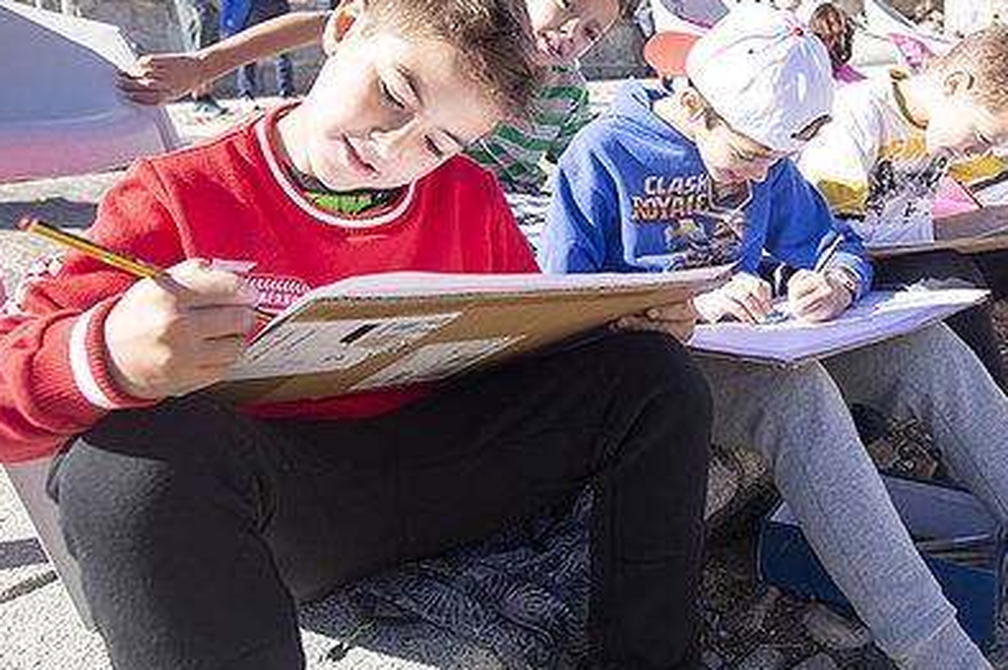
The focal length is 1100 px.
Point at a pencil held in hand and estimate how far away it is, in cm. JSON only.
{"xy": [103, 254], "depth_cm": 64.5}
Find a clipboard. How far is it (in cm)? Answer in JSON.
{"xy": [438, 328], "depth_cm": 77.5}
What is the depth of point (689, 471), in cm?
93.9
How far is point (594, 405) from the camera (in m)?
0.944
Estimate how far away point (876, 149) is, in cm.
172.9
